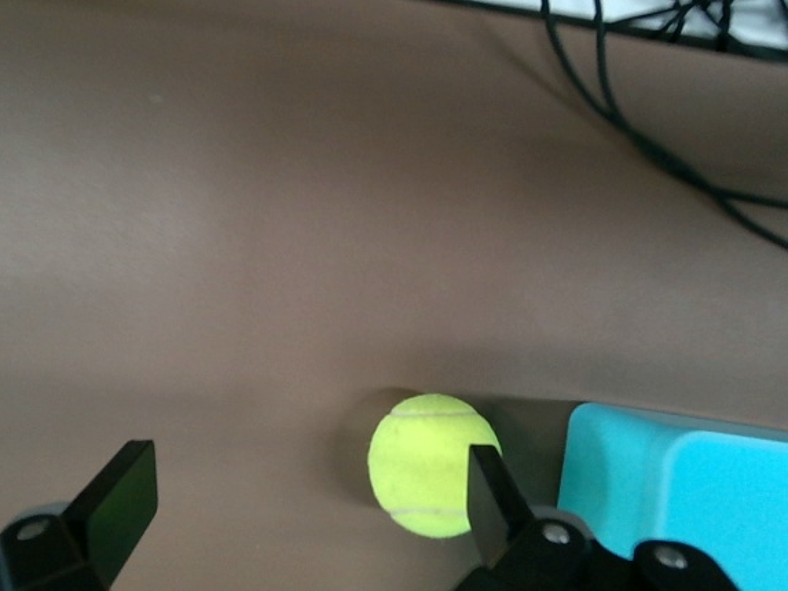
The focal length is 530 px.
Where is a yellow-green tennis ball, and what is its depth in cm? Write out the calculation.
Location: (420, 447)
Edge pixels: (404, 527), (453, 397)
Span in the image = sqrt((453 - 404)^2 + (527 - 397)^2) = 139 px
Actual span ≈ 6.5 cm
Depth = focal length * actual span / span in the image = 530 * 6.5 / 139 = 24.8 cm
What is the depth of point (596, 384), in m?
0.310
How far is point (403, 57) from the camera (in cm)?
31.8
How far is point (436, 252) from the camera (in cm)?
31.1
